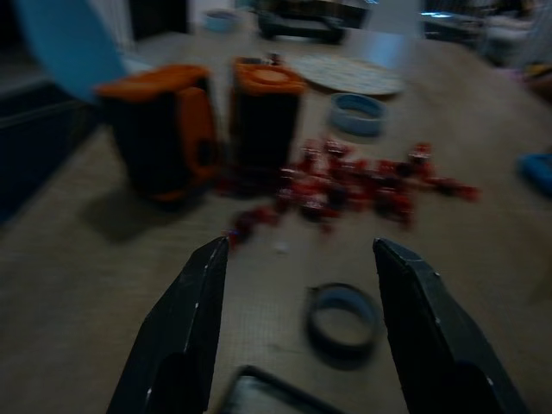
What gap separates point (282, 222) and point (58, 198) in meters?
0.185

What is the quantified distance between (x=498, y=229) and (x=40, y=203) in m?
0.400

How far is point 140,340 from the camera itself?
0.070 meters

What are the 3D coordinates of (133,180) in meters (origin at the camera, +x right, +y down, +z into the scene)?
(-0.115, -0.022, 0.275)

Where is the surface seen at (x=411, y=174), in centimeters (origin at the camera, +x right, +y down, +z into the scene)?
(14.3, -3.5, 36.4)

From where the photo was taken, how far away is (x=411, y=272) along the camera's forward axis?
8.5 cm

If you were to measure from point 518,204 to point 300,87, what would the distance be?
0.854 feet

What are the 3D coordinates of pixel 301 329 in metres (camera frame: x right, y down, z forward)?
(0.015, 0.076, 0.215)

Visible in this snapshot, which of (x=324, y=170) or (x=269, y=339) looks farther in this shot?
(x=324, y=170)

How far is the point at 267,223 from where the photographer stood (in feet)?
0.942

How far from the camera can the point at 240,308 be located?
0.727 ft

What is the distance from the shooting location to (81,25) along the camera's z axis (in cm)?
91.6

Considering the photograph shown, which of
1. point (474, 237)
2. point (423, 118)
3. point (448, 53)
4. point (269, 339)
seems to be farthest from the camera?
point (448, 53)

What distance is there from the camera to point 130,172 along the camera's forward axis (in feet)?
0.885

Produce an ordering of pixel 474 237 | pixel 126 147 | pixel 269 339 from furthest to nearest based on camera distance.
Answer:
pixel 474 237, pixel 126 147, pixel 269 339

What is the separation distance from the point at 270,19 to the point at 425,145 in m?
0.517

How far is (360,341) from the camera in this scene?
212 millimetres

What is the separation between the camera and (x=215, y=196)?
0.305 metres

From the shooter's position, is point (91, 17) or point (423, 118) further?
point (91, 17)

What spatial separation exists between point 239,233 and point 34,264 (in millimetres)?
141

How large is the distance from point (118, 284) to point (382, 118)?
357mm

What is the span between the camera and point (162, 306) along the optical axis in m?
0.077

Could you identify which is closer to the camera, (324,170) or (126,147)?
(126,147)
